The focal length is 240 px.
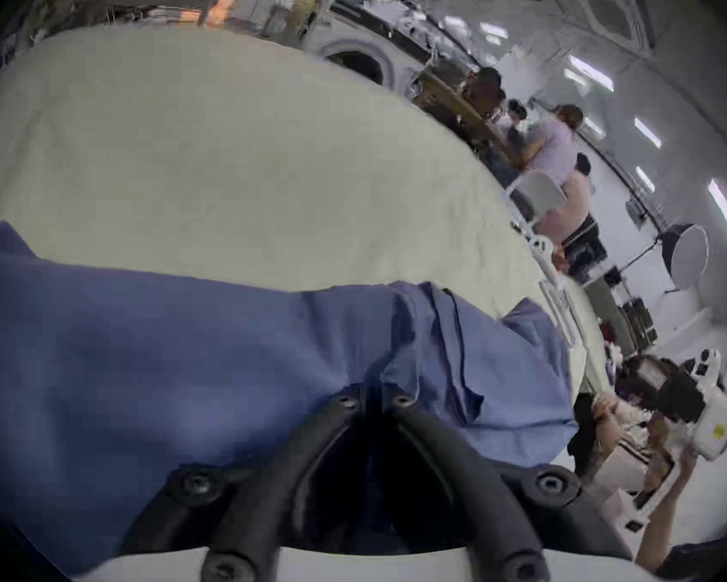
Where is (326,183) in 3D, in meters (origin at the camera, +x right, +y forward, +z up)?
(-0.029, 0.171, 0.081)

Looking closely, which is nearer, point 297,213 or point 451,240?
point 297,213

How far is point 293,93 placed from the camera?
0.23 metres

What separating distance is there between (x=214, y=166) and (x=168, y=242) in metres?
0.06

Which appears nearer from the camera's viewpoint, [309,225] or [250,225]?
[250,225]

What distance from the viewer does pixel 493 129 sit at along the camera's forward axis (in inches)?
48.30

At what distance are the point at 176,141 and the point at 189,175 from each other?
3.9 centimetres

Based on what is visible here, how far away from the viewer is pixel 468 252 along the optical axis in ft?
0.84

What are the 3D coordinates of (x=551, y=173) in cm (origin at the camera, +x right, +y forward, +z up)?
(101.7, 95.2, 62.4)

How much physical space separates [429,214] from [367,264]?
13.0 centimetres

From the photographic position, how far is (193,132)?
12.0cm

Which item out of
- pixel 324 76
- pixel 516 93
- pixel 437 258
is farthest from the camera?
pixel 516 93

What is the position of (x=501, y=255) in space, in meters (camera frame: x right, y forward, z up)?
(0.206, 0.325, 0.051)

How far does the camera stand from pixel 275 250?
0.12 metres

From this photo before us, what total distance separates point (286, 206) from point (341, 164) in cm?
8.9

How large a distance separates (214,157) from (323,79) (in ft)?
1.30

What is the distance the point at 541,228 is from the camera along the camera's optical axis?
1.29 meters

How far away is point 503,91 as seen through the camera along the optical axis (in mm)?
975

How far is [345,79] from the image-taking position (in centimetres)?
44.6

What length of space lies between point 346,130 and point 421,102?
4.162ft

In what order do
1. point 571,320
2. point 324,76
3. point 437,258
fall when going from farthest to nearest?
1. point 571,320
2. point 324,76
3. point 437,258

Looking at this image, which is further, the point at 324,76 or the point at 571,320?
the point at 571,320

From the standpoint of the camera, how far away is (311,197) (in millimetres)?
154
